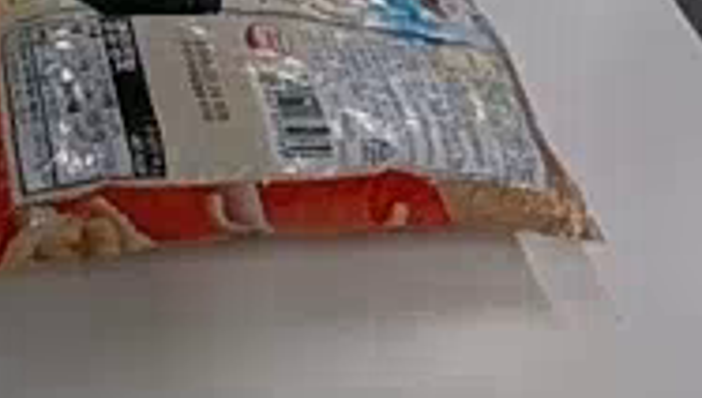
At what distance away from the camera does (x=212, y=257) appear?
0.922ft

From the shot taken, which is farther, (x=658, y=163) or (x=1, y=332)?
(x=658, y=163)

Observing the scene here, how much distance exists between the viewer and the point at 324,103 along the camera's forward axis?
26.8 cm

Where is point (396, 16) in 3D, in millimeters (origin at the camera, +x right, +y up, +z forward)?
(18, 69, 315)

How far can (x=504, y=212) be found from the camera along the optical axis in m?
0.295

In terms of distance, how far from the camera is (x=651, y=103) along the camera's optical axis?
452mm

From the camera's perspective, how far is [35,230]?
23.9 cm

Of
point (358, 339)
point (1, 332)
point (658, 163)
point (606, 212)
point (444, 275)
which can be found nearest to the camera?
point (1, 332)

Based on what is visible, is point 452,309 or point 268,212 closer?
point 268,212

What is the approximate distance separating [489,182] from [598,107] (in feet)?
0.555

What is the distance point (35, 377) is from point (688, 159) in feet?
1.103

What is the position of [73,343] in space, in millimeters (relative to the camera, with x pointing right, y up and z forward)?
(-76, -41, 248)

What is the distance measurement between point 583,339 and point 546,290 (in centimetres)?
2.5

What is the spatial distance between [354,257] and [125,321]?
8.1 cm

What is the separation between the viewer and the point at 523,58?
1.416 ft

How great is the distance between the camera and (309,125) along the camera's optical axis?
26.1cm

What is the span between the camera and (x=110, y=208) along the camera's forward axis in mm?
243

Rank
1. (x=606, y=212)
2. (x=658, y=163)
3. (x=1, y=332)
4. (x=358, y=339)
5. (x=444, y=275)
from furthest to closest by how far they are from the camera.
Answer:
(x=658, y=163) → (x=606, y=212) → (x=444, y=275) → (x=358, y=339) → (x=1, y=332)

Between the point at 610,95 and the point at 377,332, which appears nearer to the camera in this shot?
the point at 377,332

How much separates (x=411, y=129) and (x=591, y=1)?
0.282m

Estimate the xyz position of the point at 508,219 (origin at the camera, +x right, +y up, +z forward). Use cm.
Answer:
(5.9, -0.8, 29.9)

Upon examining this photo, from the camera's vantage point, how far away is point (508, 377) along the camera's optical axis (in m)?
0.289
